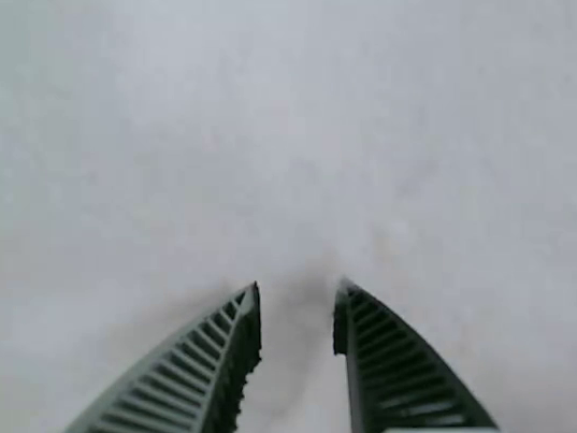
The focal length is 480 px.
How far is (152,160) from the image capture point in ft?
0.461

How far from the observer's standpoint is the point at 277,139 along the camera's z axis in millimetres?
140

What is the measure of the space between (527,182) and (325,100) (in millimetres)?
64

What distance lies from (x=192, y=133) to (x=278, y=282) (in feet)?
0.166

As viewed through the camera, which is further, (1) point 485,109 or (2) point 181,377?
(1) point 485,109

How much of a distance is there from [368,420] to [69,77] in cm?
11.9

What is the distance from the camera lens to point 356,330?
10.2cm

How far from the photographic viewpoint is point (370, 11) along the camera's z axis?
0.447 feet

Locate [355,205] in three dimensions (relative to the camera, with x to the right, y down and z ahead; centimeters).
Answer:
(2.0, -0.3, 14.3)

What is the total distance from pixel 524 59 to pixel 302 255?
0.280 feet

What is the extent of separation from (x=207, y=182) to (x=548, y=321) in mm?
111

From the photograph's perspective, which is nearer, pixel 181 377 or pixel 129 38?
pixel 181 377

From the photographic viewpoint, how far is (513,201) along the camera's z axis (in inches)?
5.67

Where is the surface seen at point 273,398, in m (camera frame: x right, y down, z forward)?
(-0.005, 0.056, 0.151)

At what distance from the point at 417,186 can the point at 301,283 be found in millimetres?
45

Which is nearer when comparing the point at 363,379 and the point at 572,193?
the point at 363,379

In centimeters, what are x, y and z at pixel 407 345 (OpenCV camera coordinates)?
(2.3, 2.5, 9.5)

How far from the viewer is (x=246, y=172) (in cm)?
14.1

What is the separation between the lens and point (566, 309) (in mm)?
146

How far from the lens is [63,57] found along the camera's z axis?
136mm

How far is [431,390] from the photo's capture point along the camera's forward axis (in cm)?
8.5
